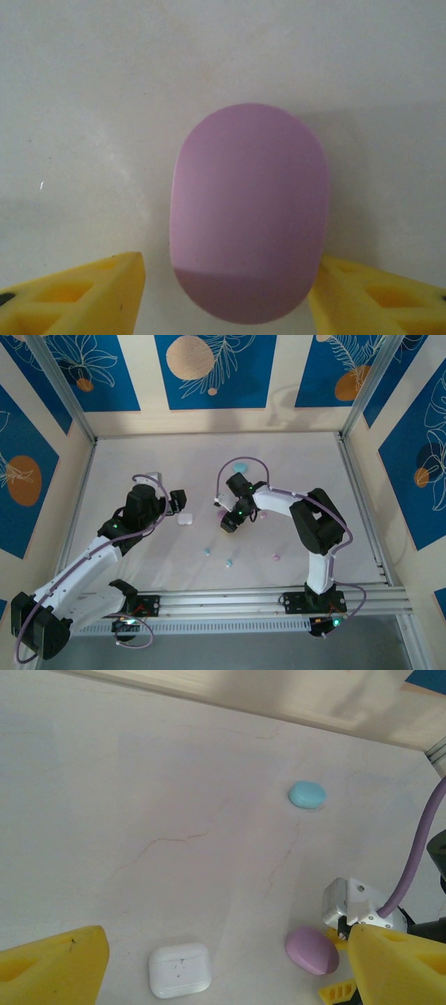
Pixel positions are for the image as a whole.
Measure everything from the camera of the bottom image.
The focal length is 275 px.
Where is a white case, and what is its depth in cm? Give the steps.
Pixel: (179, 970)
Edge pixels: (149, 974), (211, 966)
Apparent size = sqrt((211 - 149)**2 + (974 - 966)**2) = 63 px
True size ~ 5.8 cm
Distance = focal length * true size / apparent size = 275 * 5.8 / 63 = 25.3 cm
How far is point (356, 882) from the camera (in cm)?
24.7
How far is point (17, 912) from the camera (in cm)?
25.0
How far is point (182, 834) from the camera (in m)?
0.350
